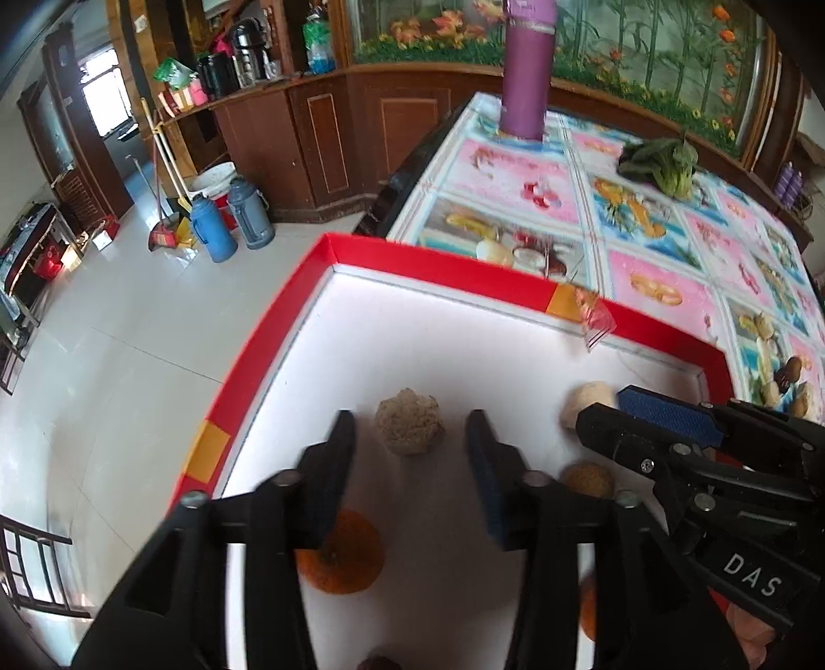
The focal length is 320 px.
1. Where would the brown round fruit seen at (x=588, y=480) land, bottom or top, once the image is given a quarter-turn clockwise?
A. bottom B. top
A
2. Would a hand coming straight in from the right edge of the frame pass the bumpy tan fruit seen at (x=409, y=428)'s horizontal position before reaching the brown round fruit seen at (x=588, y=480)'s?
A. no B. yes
A
